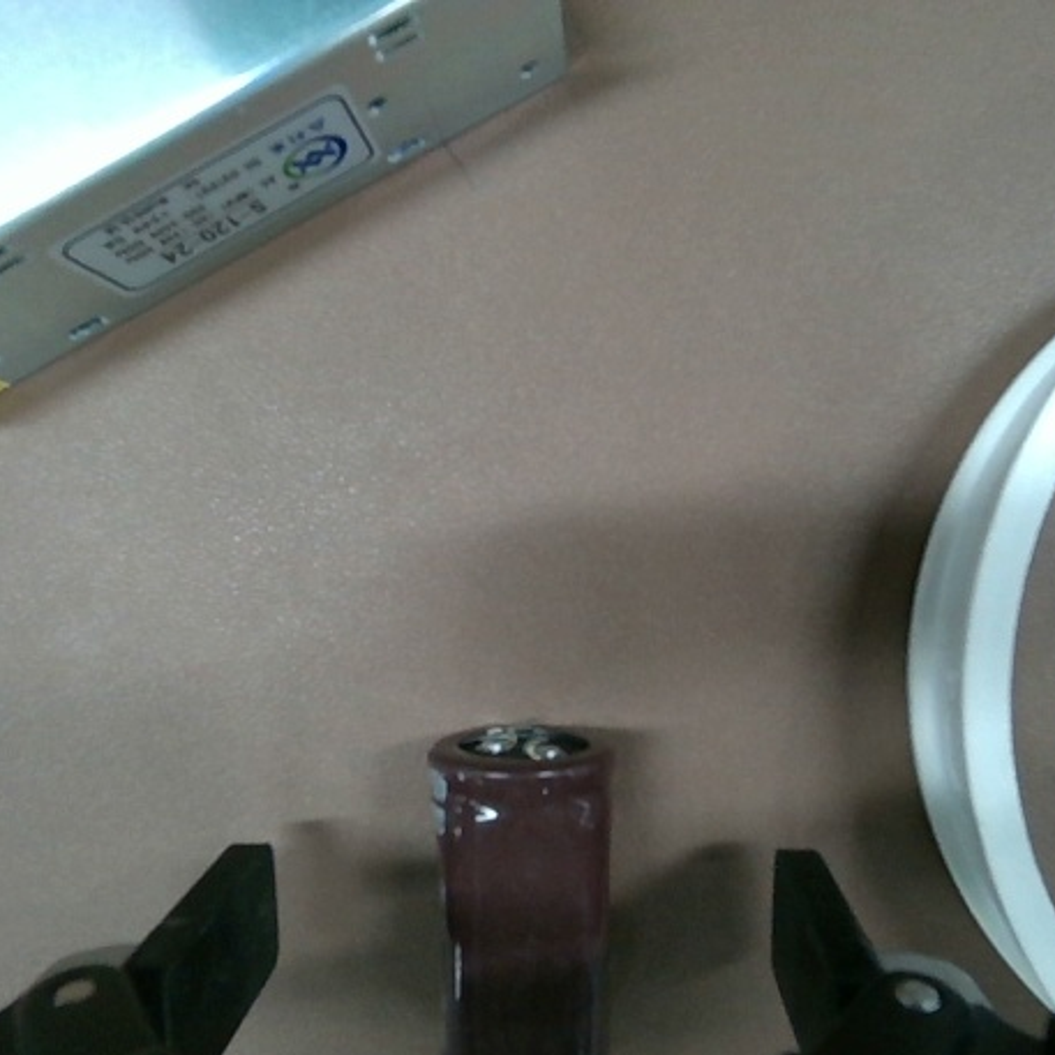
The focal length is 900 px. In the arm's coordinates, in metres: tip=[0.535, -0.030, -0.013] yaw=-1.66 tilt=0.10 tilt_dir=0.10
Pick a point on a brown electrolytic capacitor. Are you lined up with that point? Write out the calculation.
Brown electrolytic capacitor: pixel (518, 790)
Going straight down, the gripper lands at: (523, 902)
Error right in the image ≈ 0.002 m
Error up in the image ≈ 0.029 m
Image right, in the arm's axes = (cos(yaw), sin(yaw)) = (cos(-1.66), sin(-1.66)) = (-0.089, -0.996)
Image up, in the arm's axes = (-sin(yaw), cos(yaw)) = (0.996, -0.089)
Move = error right × image right + error up × image up = 0.002 × (-0.089, -0.996) + 0.029 × (0.996, -0.089) = (0.029, -0.005) m
Target = tip + move = (0.535, -0.030) + (0.029, -0.005) = (0.564, -0.035) m
Length of the move = √(0.029² + (-0.005)²) = 0.029 m
Lined up (within 0.02 m)? 0.029 ≥ 0.02, so no
